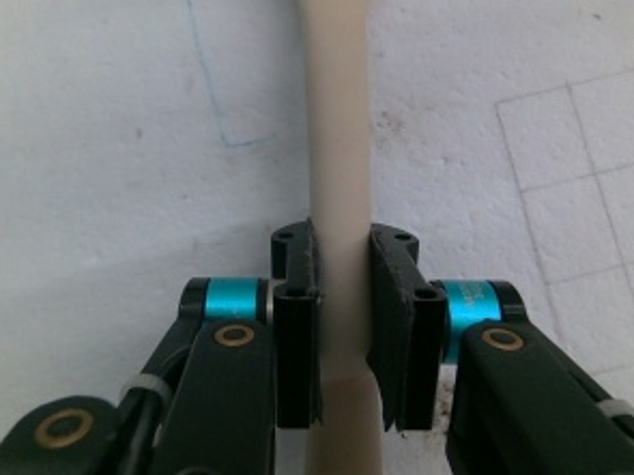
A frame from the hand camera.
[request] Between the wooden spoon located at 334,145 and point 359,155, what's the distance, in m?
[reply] approx. 0.006 m
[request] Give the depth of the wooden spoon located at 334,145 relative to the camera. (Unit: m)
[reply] approx. 0.099 m
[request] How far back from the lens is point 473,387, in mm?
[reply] approx. 65 mm
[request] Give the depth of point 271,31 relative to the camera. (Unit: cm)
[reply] approx. 12.9 cm
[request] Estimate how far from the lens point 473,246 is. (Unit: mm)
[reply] approx. 123 mm
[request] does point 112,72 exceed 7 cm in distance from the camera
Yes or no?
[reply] yes
